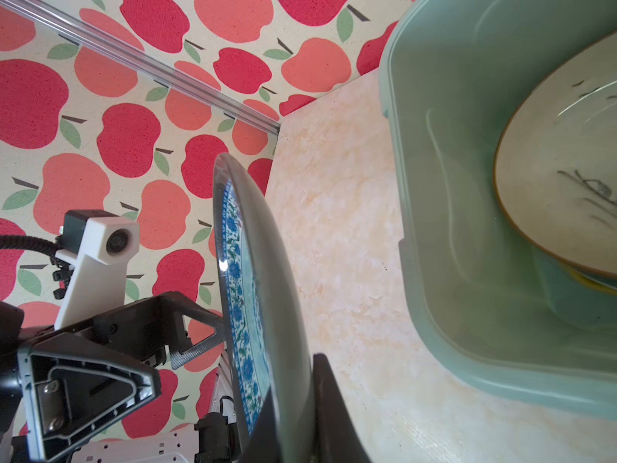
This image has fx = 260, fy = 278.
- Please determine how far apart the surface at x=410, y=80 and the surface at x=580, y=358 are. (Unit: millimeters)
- 201 mm
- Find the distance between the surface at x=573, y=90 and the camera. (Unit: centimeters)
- 22.2 cm
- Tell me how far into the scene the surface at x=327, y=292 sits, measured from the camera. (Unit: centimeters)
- 50.5 cm
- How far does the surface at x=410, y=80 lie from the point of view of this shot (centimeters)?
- 21.7 cm
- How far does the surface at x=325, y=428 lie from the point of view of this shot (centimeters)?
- 6.4 cm
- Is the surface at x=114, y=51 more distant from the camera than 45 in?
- no
